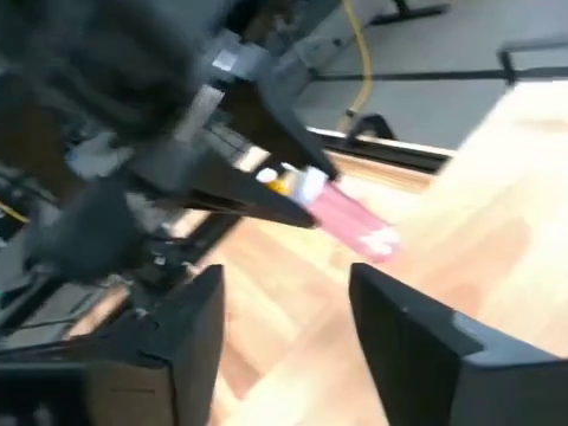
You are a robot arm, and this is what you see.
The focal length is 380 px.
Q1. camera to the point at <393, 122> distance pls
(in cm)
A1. approximately 221.5 cm

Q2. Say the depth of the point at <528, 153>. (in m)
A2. approximately 0.254 m

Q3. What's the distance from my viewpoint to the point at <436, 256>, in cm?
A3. approximately 23.6 cm

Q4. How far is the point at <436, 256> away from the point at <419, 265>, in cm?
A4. approximately 1.1 cm

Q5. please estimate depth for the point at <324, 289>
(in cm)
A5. approximately 46.7 cm

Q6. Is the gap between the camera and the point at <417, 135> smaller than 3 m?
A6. yep

